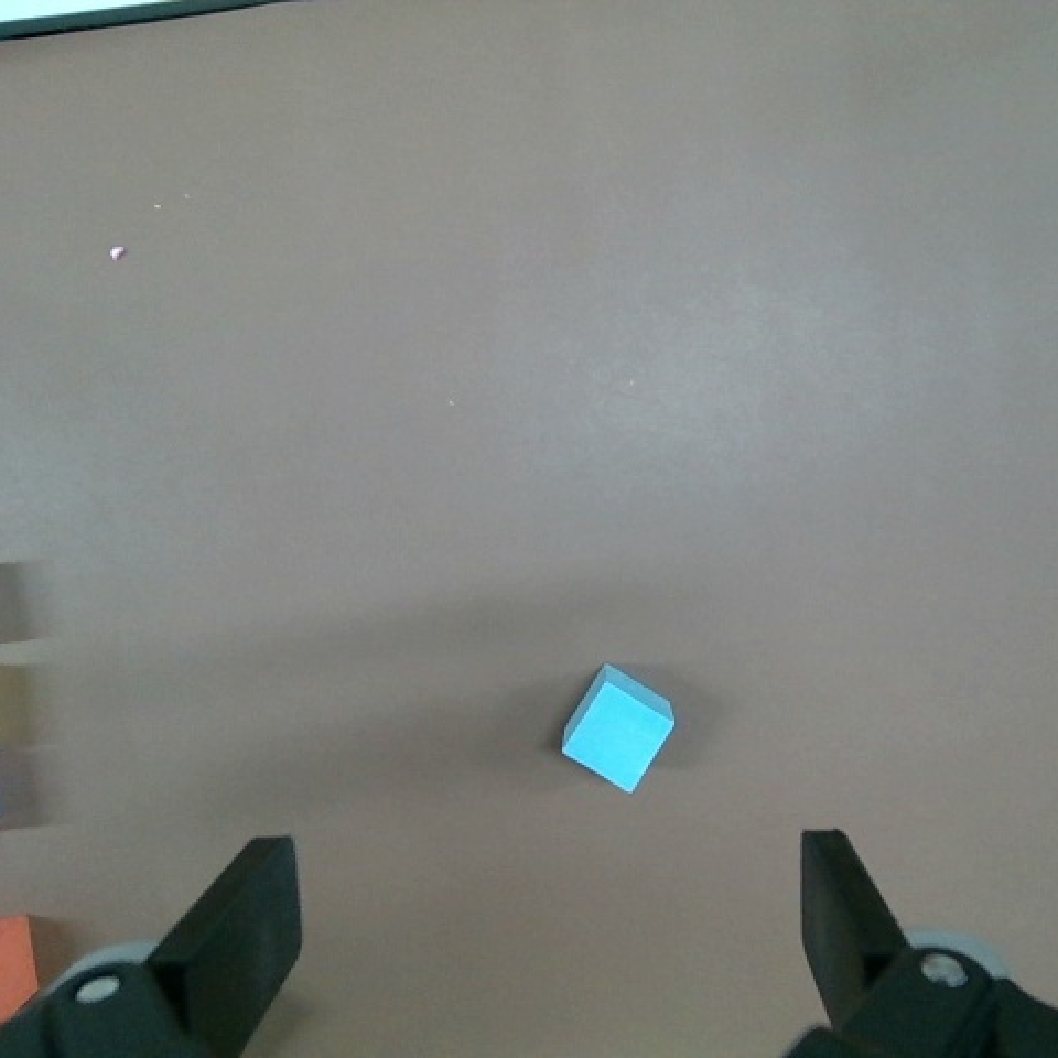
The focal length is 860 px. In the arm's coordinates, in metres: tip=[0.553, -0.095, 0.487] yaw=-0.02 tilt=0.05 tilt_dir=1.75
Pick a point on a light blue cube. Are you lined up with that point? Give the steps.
Light blue cube: at (620, 726)
Going straight down, the gripper lands at: (596, 569)
Error right in the image ≈ 0.017 m
Error up in the image ≈ -0.106 m
Image right, in the arm's axes = (cos(yaw), sin(yaw)) = (cos(-0.02), sin(-0.02)) = (1.000, -0.020)
Image up, in the arm's axes = (-sin(yaw), cos(yaw)) = (0.020, 1.000)
Move = error right × image right + error up × image up = 0.017 × (1.000, -0.020) + (-0.106) × (0.020, 1.000) = (0.015, -0.106) m
New position = tip + move = (0.553, -0.095) + (0.015, -0.106) = (0.568, -0.201) m
Distance to move = √(0.015² + (-0.106)²) = 0.107 m
Lined up (within 0.02 m)? 0.107 ≥ 0.02, so no
